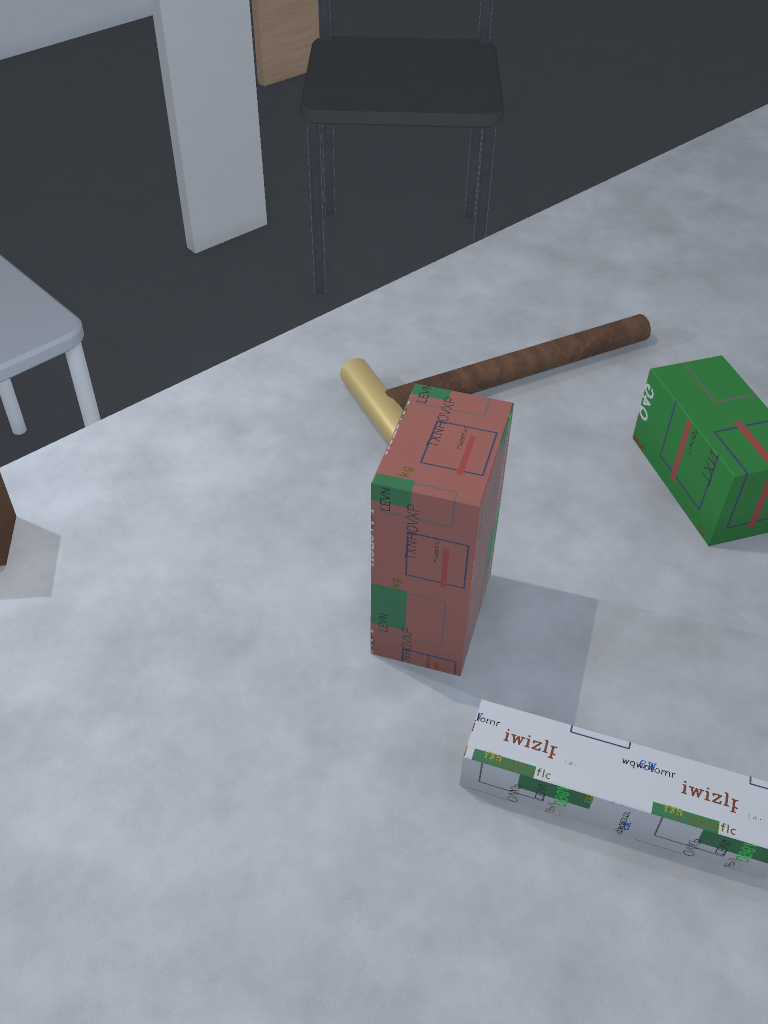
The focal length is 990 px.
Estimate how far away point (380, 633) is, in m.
0.67
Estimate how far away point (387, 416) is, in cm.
82.1
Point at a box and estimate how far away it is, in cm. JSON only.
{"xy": [436, 525], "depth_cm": 57.5}
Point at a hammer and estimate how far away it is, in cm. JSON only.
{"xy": [489, 371], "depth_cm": 86.8}
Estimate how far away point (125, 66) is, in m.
3.37
